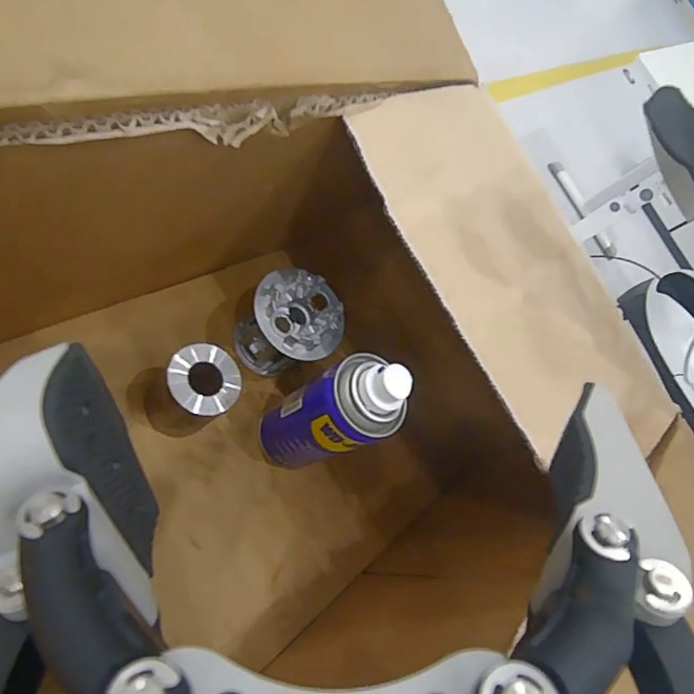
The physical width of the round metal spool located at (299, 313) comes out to 67 mm.
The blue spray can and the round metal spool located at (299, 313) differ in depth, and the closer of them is the blue spray can.
